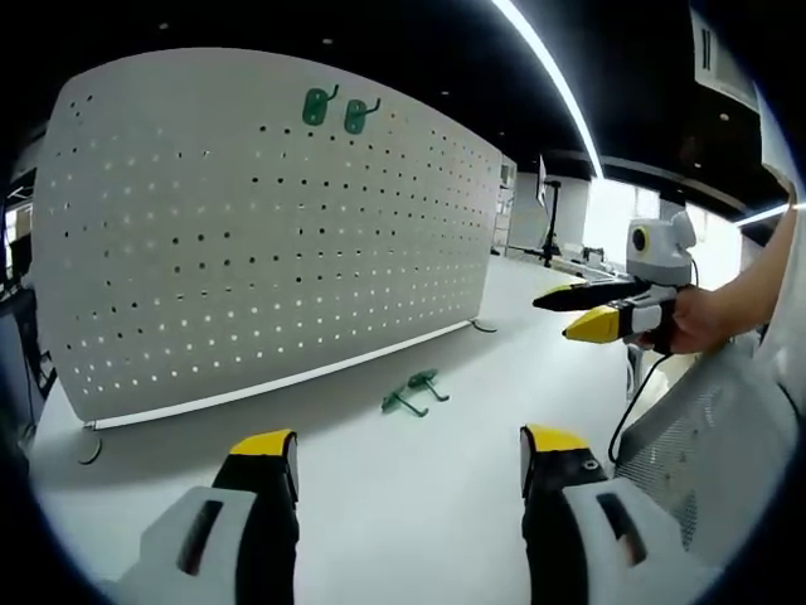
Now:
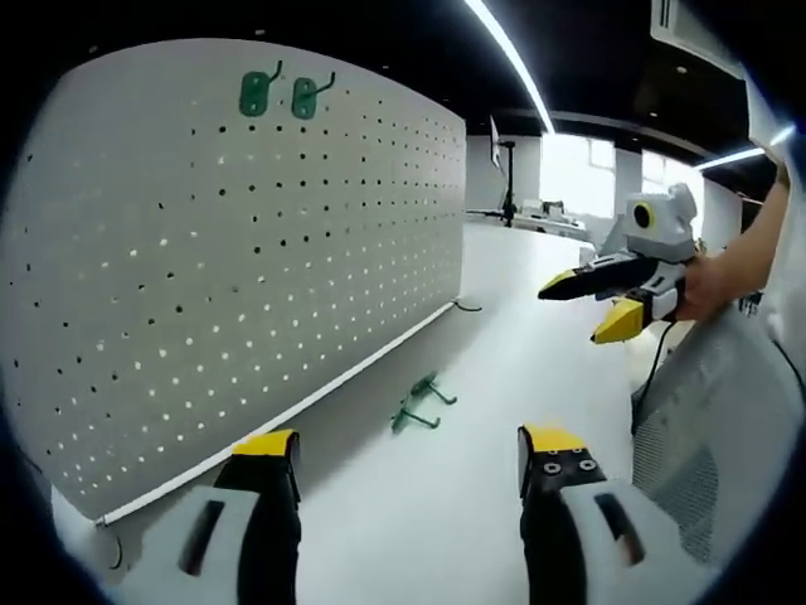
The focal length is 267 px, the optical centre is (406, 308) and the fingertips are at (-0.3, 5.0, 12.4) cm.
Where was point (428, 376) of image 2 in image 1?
[427, 372]
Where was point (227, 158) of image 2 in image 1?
[287, 154]
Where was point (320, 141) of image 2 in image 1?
[365, 154]
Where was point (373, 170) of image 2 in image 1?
[408, 185]
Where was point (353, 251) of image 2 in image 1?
[380, 251]
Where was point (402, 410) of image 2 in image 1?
[395, 394]
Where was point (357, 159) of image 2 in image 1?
[394, 174]
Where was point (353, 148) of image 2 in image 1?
[392, 163]
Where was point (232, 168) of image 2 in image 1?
[289, 163]
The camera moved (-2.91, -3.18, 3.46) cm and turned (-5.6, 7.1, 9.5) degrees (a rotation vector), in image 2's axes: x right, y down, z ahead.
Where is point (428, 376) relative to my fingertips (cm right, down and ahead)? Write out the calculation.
Match in image 1: (427, 372)
Lens distortion: small
Without the rotation = (427, 372) rotated by (5.6, -7.1, -9.5) degrees = (402, 343)
Disparity in y = 343 - 376 = -33 px
Pixels from centre = 343 - 308 = 35 px
Depth = (focal length * move down - pixels from centre * move ahead) / disparity = (267 * (-3.18) - 35 * 3.46) / (-33) = (-849.06 - 121.1) / (-33) = -970.16 / (-33) = 29.4 cm
Right of the camera ~ 2.6 cm
Down from the camera ~ 7.7 cm
From the fingertips = (right, down, depth) - fingertips = (2.6, 7.7, 29.4) - (-0.3, 5.0, 12.4) = (2.9, 2.7, 17.0) cm
Would closing now pinch that exact spot? no
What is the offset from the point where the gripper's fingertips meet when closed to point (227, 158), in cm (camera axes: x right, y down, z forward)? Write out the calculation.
Match in image 1: (287, 154)
Lens distortion: too large to triangulate
Depth by eye ~ 14.4 cm
Right of the camera ~ -13.5 cm
Down from the camera ~ -11.3 cm
From the fingertips = (right, down, depth) - fingertips = (-13.5, -11.3, 14.4) - (-0.3, 5.0, 12.4) = (-13.2, -16.3, 2.0) cm
Would closing now pinch that exact spot? no
